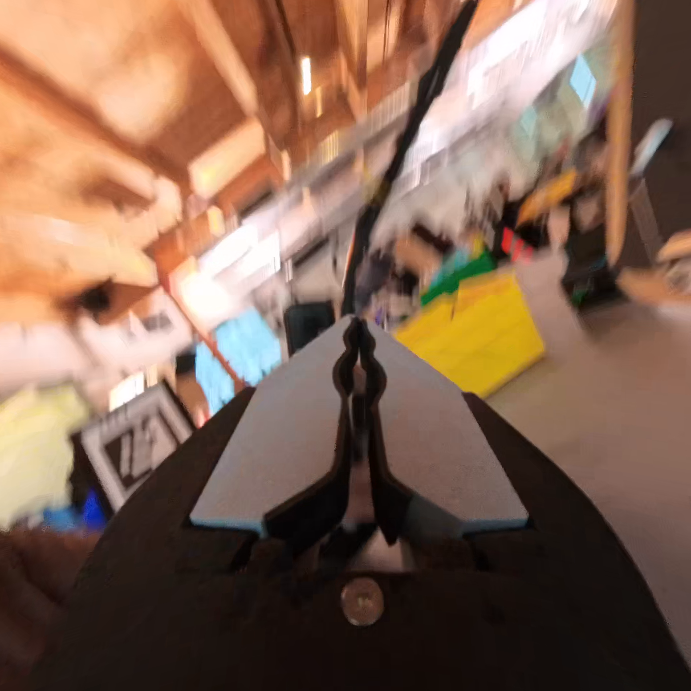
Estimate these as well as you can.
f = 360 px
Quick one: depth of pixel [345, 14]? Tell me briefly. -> Close to 3.51 m.
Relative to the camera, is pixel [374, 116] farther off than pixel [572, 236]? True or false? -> True.
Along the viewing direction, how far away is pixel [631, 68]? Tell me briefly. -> 0.22 m, roughly.
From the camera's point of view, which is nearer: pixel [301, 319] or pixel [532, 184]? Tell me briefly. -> Pixel [301, 319], it seems.
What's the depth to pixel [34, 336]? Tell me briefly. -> About 4.59 m from the camera.
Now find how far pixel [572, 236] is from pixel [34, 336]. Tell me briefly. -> About 5.80 m, straight-line.
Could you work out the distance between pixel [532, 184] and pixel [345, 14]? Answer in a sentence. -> That's roughly 3.00 m.
